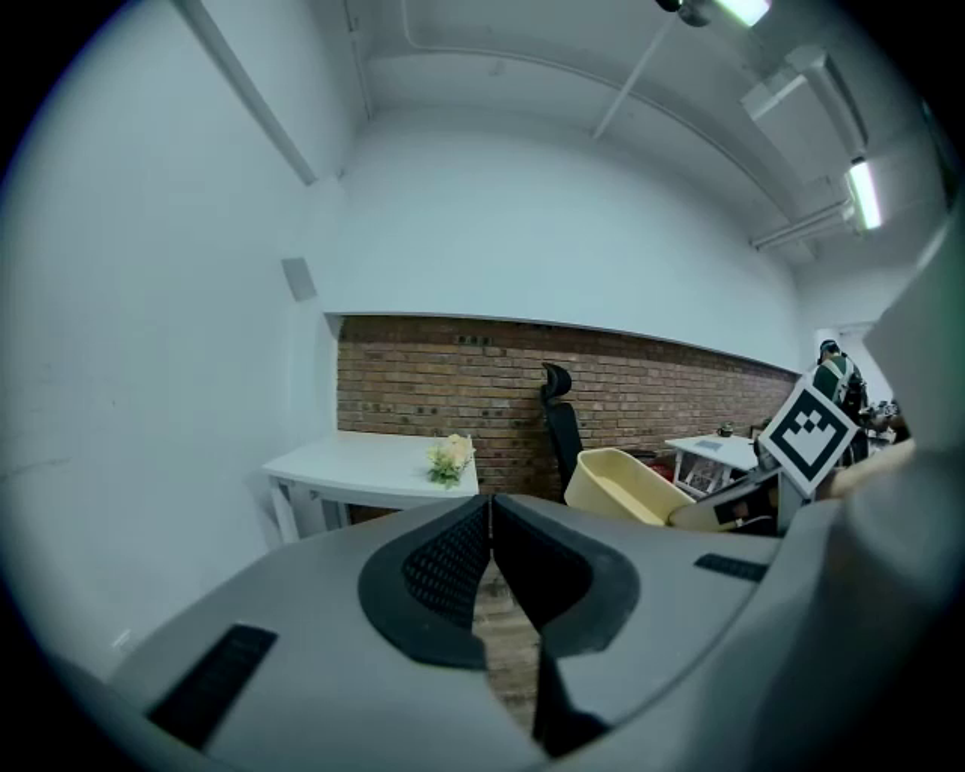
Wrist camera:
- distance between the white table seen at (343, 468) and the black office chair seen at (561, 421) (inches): 38.9
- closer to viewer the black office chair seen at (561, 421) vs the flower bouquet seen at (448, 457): flower bouquet
